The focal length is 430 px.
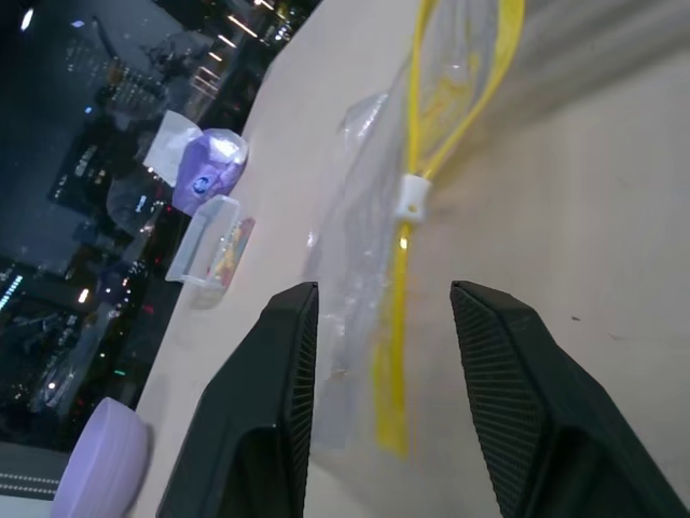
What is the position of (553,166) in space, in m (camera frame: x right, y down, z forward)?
(0.082, -0.037, 0.166)

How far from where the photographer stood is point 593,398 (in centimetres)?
6.4

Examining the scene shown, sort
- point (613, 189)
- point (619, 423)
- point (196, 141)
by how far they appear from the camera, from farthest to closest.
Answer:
point (196, 141) > point (613, 189) > point (619, 423)

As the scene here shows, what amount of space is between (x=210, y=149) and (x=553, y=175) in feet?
1.710

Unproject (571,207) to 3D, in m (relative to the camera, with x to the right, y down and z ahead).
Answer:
(0.082, -0.019, 0.152)

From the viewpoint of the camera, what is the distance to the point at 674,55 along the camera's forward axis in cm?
14.5

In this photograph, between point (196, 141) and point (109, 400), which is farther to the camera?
point (196, 141)

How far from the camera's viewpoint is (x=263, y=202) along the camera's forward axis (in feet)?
1.500

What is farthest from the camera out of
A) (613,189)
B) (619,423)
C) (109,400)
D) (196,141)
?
(196,141)

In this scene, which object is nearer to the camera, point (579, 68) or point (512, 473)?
point (512, 473)

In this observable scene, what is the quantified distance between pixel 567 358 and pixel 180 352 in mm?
448

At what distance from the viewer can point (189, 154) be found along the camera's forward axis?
0.584m

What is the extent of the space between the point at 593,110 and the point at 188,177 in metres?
0.522

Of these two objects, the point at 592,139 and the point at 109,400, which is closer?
the point at 592,139

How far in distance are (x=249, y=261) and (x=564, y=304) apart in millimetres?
308

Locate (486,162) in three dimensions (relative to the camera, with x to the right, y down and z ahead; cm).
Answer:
(6.6, -4.5, 19.6)

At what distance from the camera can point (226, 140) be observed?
59.8cm

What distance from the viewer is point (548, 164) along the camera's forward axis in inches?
6.63

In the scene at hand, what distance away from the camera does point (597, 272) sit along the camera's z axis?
0.442ft

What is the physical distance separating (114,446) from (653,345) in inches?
15.98

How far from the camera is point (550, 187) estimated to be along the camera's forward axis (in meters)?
0.163

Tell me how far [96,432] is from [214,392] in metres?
0.442

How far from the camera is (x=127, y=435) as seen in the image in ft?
1.242
